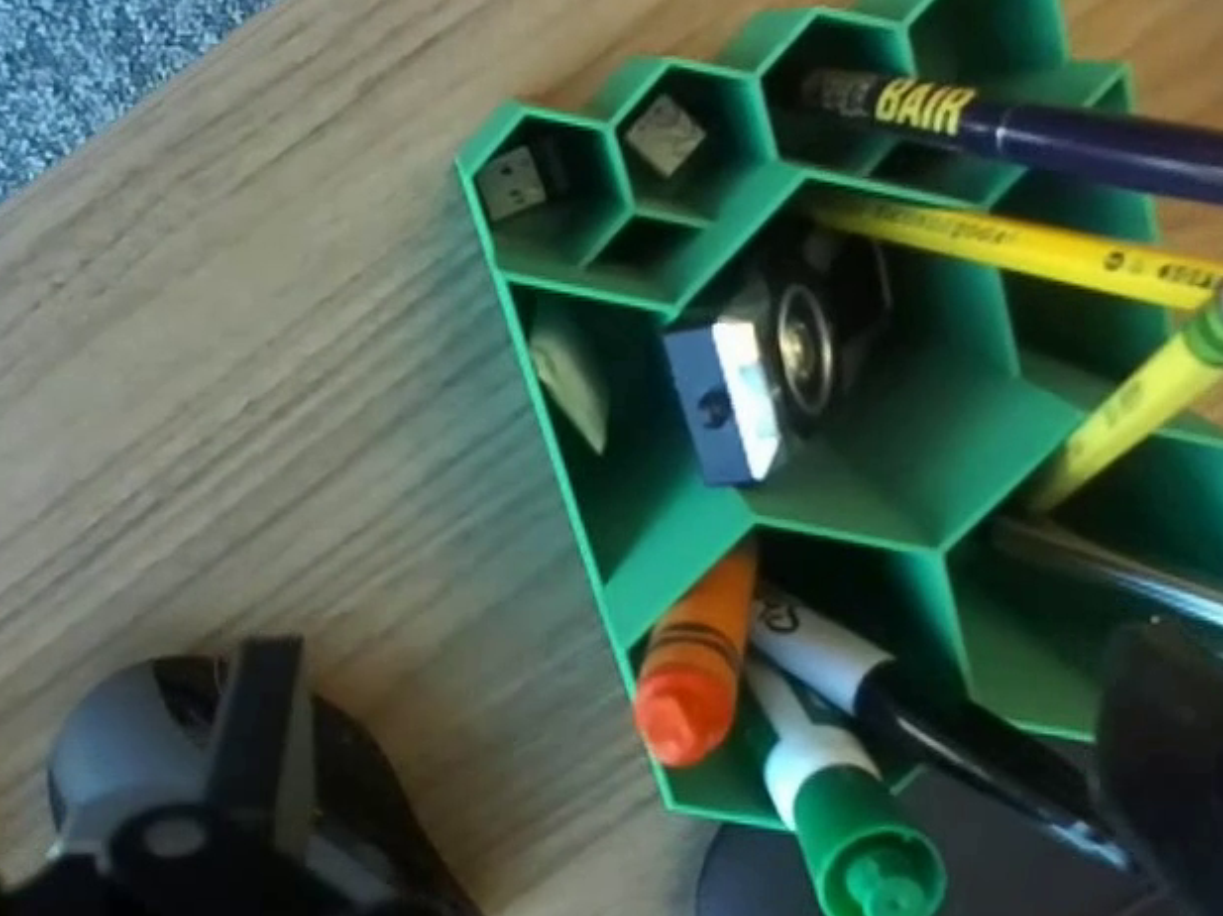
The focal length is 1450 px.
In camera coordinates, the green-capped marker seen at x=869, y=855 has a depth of 21 cm.
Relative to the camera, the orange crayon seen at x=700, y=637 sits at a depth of 21 cm.
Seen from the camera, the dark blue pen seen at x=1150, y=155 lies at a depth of 20 cm.
